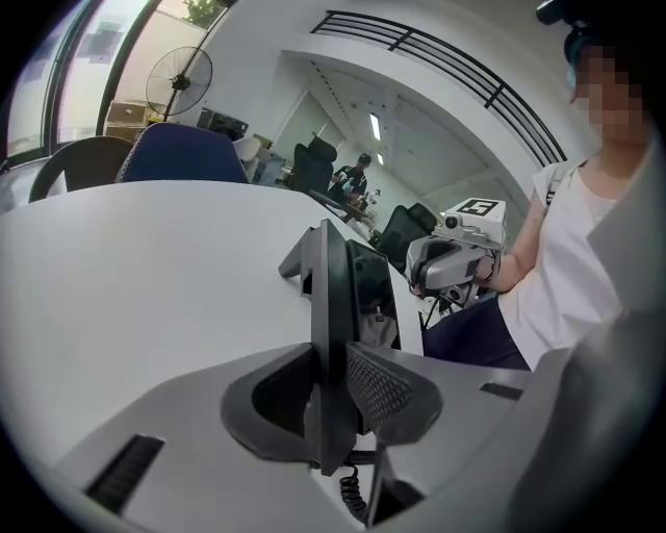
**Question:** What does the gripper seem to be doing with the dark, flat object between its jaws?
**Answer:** gripping or handling it

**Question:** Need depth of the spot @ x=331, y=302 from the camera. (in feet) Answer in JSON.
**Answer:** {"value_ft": 0.3}

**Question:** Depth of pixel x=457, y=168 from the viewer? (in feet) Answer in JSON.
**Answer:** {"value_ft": 7.5}

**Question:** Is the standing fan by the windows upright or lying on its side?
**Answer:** The fan is upright.

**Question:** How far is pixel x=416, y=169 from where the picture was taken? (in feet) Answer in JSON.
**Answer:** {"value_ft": 12.3}

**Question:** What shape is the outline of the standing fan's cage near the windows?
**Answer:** round

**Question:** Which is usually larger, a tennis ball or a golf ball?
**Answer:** A tennis ball is usually larger than a golf ball.

